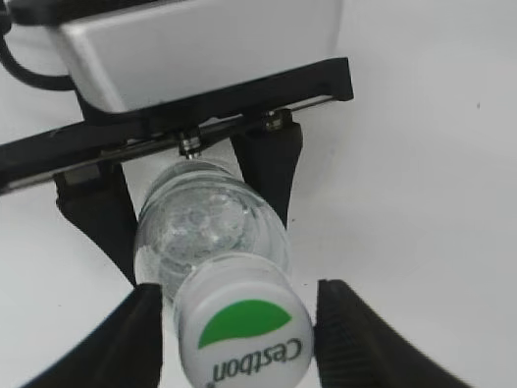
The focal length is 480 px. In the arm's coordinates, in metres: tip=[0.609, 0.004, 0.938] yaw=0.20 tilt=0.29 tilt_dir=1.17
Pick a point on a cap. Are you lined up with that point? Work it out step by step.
Cap: at (242, 335)
Going straight down, the gripper lands at: (243, 318)
Error right in the image ≈ -0.004 m
Error up in the image ≈ 0.003 m
Image right, in the arm's axes = (cos(yaw), sin(yaw)) = (cos(0.20), sin(0.20)) = (0.980, 0.199)
Image up, in the arm's axes = (-sin(yaw), cos(yaw)) = (-0.199, 0.980)
Move = error right * image right + error up * image up = -0.004 * (0.980, 0.199) + 0.003 * (-0.199, 0.980) = (-0.005, 0.002) m
New position = tip + move = (0.609, 0.004) + (-0.005, 0.002) = (0.604, 0.006) m
Distance to move = sqrt((-0.005)^2 + 0.002^2) = 0.005 m
Lined up (within 0.02 m)? 0.005 < 0.02, so yes
